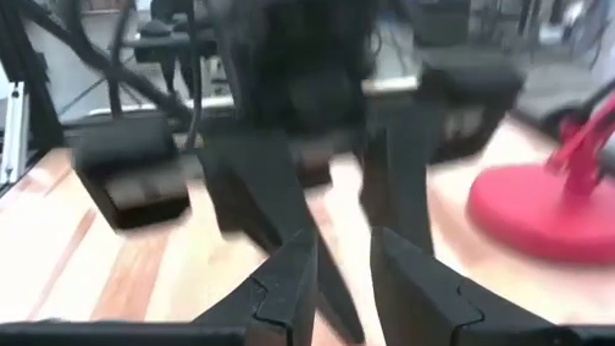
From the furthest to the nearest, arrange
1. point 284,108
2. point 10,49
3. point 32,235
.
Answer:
point 10,49 → point 32,235 → point 284,108

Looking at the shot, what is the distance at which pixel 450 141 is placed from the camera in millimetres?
196

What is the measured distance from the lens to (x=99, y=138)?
135mm

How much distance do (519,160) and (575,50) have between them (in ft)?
13.673

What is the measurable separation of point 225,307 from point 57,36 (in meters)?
0.647

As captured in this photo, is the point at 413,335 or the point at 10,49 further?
the point at 10,49

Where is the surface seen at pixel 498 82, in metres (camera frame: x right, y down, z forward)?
(0.081, -0.038, 0.167)

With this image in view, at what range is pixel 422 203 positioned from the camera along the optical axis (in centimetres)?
14.8

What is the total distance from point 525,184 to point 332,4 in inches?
13.32

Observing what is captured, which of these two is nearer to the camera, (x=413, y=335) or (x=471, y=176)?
(x=413, y=335)

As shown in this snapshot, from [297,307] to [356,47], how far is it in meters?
0.122

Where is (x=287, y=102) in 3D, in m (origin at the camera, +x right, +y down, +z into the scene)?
(-0.008, -0.029, 0.161)

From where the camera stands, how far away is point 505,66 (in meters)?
0.172

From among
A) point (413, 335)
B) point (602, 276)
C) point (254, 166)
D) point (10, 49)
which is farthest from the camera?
point (10, 49)

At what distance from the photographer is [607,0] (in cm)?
352.2

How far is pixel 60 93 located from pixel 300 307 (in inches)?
27.03

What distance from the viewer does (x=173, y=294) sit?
1.088ft

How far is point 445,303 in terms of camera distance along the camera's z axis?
0.065 metres

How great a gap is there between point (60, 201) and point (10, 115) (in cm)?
18.8

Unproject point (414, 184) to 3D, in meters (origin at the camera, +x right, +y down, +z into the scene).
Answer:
(0.041, 0.004, 0.151)

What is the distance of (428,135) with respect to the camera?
15.8cm

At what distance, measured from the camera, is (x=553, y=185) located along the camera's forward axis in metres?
0.392

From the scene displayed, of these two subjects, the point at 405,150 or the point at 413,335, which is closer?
the point at 413,335
